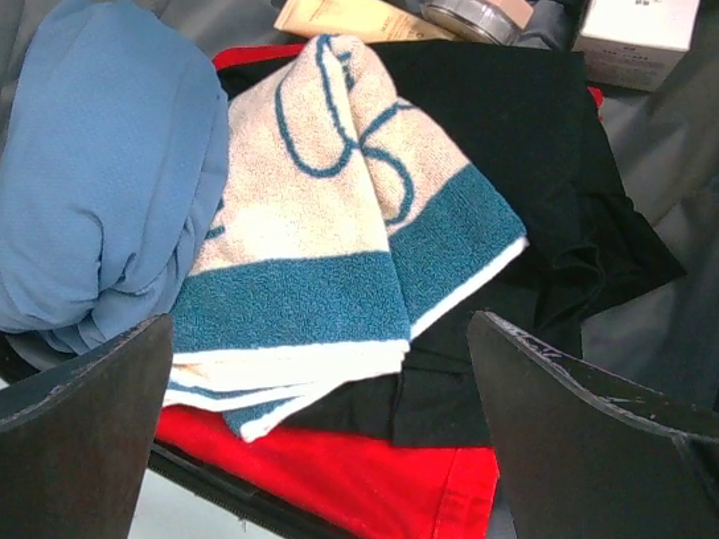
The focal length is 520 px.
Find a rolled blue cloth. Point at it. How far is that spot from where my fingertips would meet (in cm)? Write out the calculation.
Where the fingertips would meet: at (319, 317), depth ≈ 14.9 cm
Rolled blue cloth: at (111, 159), depth ≈ 24.1 cm
Ahead = object depth − fingertip depth = 24.1 − 14.9 = 9.2 cm
Right of the fingertips ≈ -9.8 cm
Down from the fingertips ≈ -6.3 cm
Straight-line distance = √(ahead² + right² + down²) = √(9.2² + (-9.8)² + (-6.3)²) = 14.8 cm
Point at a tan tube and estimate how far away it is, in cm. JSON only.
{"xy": [341, 8], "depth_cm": 35.9}
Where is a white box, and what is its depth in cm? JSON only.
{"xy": [640, 0], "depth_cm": 29.9}
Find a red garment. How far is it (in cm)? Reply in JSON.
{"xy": [346, 490], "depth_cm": 25.5}
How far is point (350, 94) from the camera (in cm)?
28.6
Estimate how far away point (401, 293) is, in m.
0.268
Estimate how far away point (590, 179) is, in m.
0.280
